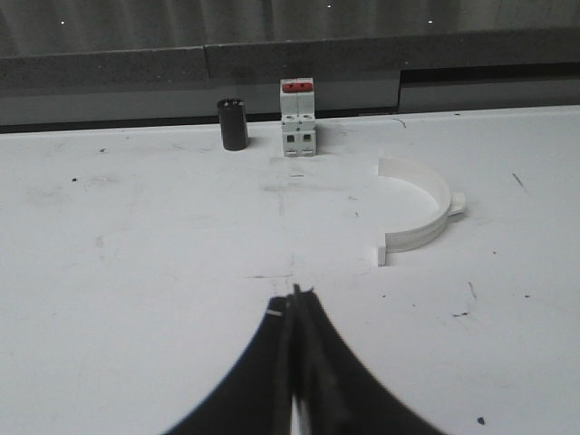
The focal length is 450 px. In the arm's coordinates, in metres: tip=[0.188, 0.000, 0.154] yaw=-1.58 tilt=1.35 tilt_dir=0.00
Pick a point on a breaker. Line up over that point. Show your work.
Breaker: at (299, 130)
Spot straight below the gripper: below the picture
Error right in the picture ≈ 0.002 m
Error up in the picture ≈ 0.355 m
Picture right, in the arm's axes = (cos(yaw), sin(yaw)) = (cos(-1.58), sin(-1.58)) = (-0.009, -1.000)
Picture up, in the arm's axes = (-sin(yaw), cos(yaw)) = (1.000, -0.009)
Move = error right × picture right + error up × picture up = 0.002 × (-0.009, -1.000) + 0.355 × (1.000, -0.009) = (0.355, -0.005) m
Goal = tip + move = (0.188, 0.000) + (0.355, -0.005) = (0.543, -0.005) m
Distance to move = √(0.355² + (-0.005)²) = 0.355 m
Lined up before moving (within 0.02 m)? 0.355 ≥ 0.02, so no
